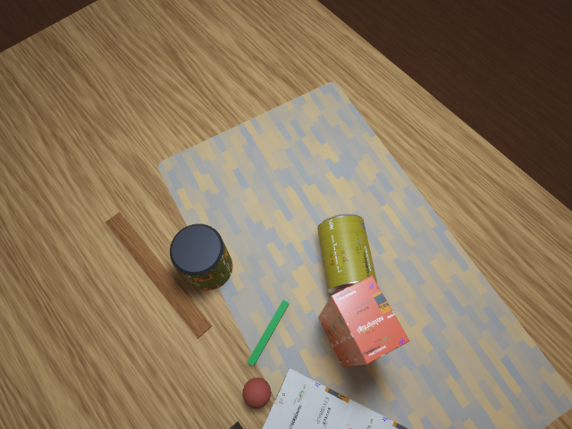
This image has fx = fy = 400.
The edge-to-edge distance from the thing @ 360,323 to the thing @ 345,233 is 1.2 centimetres.
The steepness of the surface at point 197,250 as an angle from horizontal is 0°.
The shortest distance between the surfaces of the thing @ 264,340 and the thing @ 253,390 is 1.6 centimetres.
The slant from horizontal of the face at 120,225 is 0°.
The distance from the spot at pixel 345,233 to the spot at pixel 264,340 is 19.8 centimetres.
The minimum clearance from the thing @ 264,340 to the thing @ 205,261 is 9.2 centimetres.
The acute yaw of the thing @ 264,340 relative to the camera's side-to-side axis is 60°.
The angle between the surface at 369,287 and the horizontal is 0°.
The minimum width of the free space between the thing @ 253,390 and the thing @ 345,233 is 15.5 centimetres.
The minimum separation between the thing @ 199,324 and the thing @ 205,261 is 1.7 centimetres.
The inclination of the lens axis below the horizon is 68°.
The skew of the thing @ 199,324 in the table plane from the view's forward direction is 43°.
